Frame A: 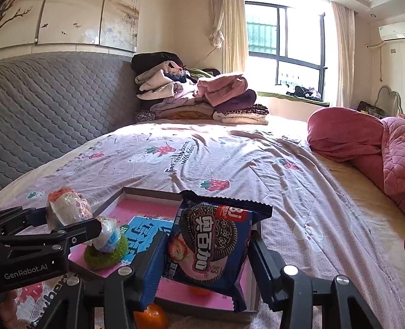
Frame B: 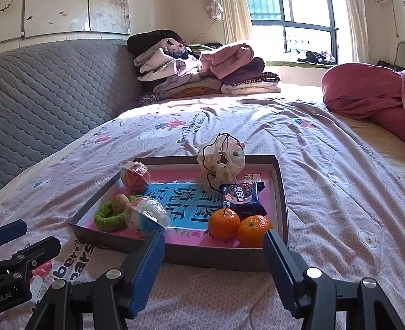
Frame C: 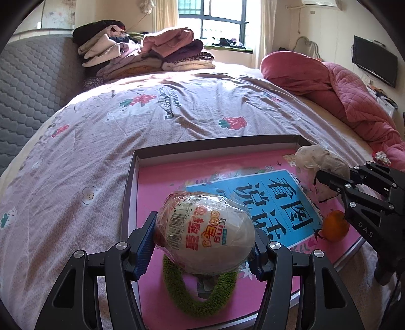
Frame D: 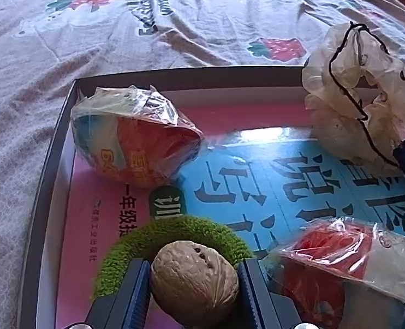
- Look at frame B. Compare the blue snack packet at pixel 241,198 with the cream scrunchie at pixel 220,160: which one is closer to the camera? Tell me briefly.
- The blue snack packet sits closer.
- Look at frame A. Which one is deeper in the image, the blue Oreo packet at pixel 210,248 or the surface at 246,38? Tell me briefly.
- The surface at 246,38, by depth.
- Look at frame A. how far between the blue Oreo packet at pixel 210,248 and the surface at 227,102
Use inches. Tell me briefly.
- Close to 46.7in.
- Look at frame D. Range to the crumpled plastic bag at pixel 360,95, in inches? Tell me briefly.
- 8.5in, roughly.
